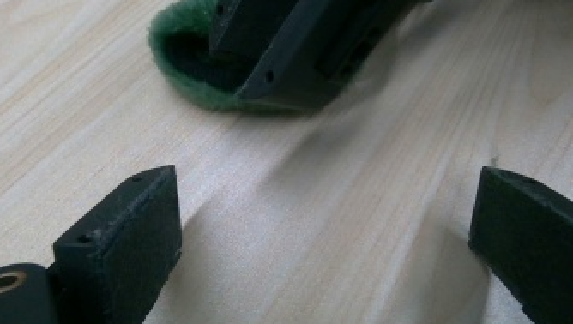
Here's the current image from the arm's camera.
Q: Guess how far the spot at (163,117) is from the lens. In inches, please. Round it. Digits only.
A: 5
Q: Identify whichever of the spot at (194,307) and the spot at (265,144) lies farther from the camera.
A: spot at (265,144)
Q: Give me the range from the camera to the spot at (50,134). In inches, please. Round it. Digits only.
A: 5
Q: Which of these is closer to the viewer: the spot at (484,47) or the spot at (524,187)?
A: spot at (524,187)
